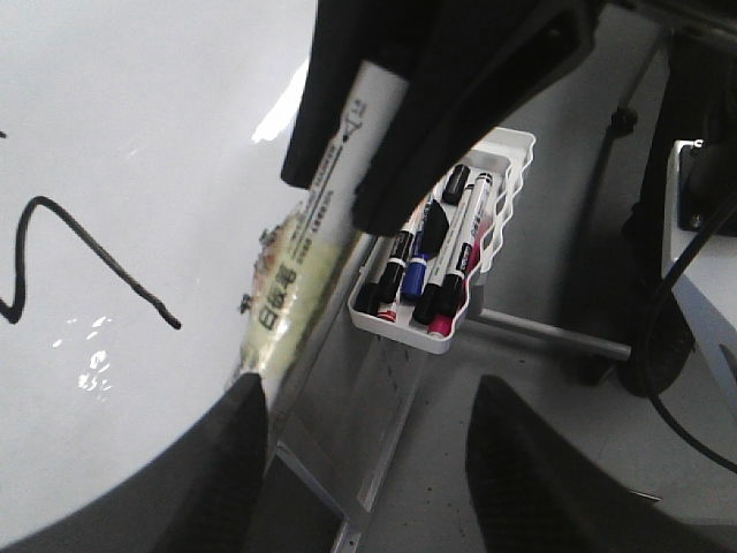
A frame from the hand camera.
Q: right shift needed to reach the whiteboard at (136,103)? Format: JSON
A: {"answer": false}
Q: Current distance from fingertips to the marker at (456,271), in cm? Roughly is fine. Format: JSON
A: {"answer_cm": 34}
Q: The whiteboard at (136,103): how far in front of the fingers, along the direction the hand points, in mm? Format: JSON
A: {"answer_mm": 165}
